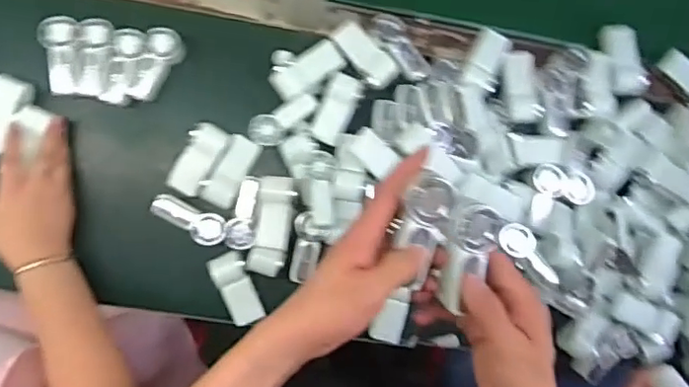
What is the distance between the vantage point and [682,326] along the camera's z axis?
804 mm

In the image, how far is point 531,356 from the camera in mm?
445

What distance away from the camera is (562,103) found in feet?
2.58

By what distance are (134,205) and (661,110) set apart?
0.71 m

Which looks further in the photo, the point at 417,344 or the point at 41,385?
the point at 417,344

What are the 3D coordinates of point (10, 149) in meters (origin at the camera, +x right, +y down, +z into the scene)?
(-0.396, -0.052, 0.708)

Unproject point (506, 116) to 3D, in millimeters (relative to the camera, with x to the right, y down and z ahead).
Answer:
(213, -102, 781)

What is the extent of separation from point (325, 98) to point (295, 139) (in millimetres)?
67

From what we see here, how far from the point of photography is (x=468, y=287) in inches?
18.59

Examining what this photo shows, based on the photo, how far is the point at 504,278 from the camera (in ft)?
1.56

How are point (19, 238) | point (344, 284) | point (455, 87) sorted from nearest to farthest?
point (344, 284) < point (19, 238) < point (455, 87)

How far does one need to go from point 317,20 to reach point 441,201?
417 millimetres

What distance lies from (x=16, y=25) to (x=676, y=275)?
36.50 inches

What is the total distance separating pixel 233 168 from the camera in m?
0.75

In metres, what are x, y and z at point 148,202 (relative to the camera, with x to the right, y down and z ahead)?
(-0.249, 0.012, 0.759)

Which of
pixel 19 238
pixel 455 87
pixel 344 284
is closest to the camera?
pixel 344 284

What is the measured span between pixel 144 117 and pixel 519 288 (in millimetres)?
513

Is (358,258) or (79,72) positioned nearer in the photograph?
(358,258)

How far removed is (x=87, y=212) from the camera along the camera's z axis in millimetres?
782

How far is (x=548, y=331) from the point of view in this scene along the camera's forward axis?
1.529 feet

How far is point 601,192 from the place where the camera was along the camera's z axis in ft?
2.62

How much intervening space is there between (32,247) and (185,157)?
0.20m

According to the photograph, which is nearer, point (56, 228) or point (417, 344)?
point (56, 228)
